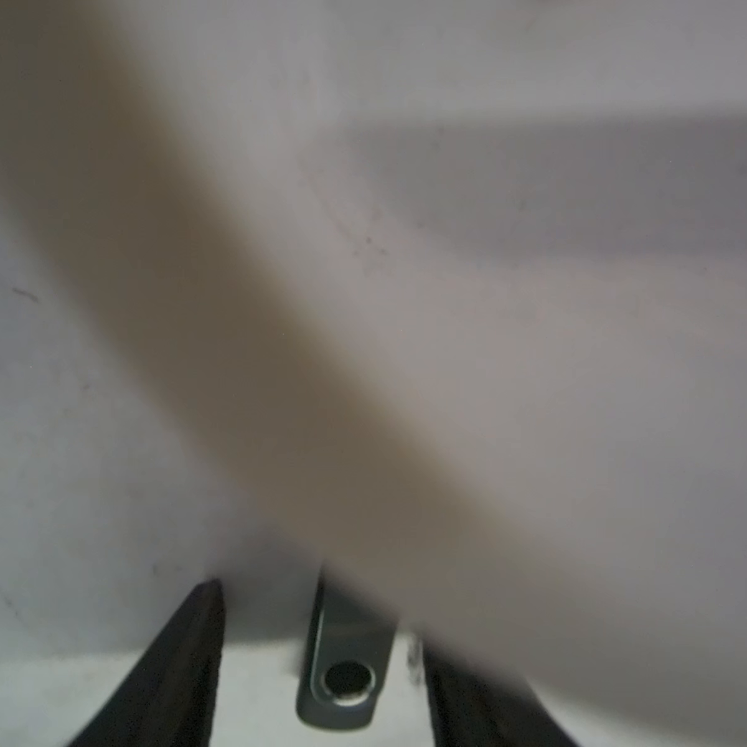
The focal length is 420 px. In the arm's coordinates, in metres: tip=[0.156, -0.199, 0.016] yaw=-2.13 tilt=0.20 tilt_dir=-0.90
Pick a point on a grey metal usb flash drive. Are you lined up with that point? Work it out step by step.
Grey metal usb flash drive: pixel (340, 679)
Going straight down, the gripper lands at: (330, 605)
Error right in the image ≈ 0.002 m
Error up in the image ≈ -0.014 m
Image right, in the arm's axes = (cos(yaw), sin(yaw)) = (cos(-2.13), sin(-2.13)) = (-0.531, -0.848)
Image up, in the arm's axes = (-sin(yaw), cos(yaw)) = (0.848, -0.531)
Move = error right · image right + error up · image up = 0.002 · (-0.531, -0.848) + (-0.014) · (0.848, -0.531) = (-0.013, 0.006) m
Target = tip + move = (0.156, -0.199) + (-0.013, 0.006) = (0.143, -0.193) m
Length of the move = √((-0.013)² + 0.006²) = 0.014 m
Lined up (within 0.02 m)? 0.014 < 0.02, so yes
